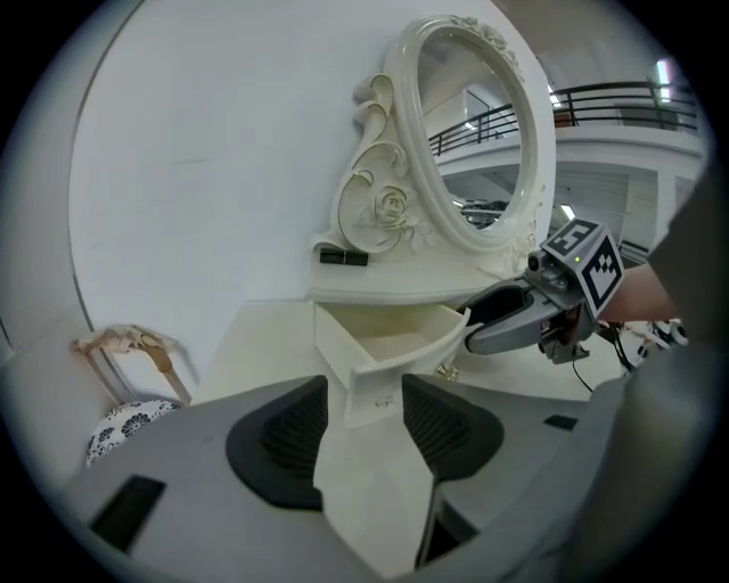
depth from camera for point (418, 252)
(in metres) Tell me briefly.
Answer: Approximately 0.312m.
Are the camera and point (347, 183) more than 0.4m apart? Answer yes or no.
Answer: no
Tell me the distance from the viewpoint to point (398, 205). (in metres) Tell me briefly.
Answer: About 0.245m from the camera.
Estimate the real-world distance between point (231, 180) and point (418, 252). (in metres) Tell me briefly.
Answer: ~0.342m
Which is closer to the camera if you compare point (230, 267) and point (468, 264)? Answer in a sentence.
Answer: It looks like point (230, 267) is nearer.
